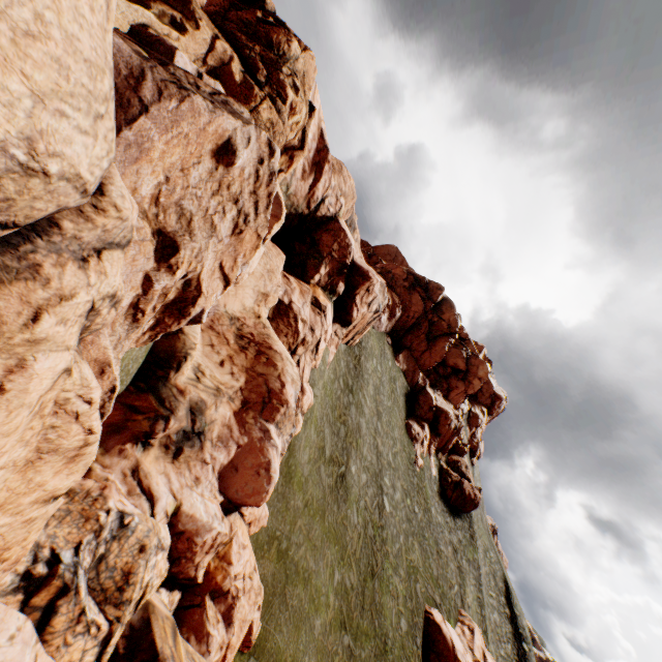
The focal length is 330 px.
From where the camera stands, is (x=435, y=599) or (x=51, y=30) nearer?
(x=51, y=30)

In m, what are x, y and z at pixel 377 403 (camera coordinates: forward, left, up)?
(34.69, -4.82, -7.64)

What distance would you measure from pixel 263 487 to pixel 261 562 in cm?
664

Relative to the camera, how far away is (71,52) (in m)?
2.32

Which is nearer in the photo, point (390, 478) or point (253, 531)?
point (253, 531)

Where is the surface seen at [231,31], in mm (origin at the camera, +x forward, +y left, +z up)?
(11641, 3510, 10531)

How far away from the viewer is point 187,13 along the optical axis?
10.0 metres

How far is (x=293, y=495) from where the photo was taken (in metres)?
18.6

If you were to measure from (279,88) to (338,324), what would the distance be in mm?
15973

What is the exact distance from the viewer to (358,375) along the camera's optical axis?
31.1 metres

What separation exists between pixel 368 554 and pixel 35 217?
96.7 feet

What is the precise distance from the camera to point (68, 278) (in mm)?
3352

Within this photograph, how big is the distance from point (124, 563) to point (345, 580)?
19.7 metres

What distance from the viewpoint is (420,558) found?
33.2 metres

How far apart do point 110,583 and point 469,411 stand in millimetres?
67162

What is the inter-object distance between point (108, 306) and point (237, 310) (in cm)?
1064

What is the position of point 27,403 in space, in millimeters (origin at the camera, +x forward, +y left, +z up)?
(3295, 3022, -726)

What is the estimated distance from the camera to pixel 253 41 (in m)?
12.1

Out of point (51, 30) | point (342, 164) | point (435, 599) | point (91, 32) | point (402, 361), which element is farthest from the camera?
point (402, 361)

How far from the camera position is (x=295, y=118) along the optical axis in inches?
568

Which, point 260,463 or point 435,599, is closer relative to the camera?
point 260,463

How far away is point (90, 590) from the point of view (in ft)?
23.1

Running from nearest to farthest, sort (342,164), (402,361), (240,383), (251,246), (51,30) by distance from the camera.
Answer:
(51,30), (251,246), (240,383), (342,164), (402,361)
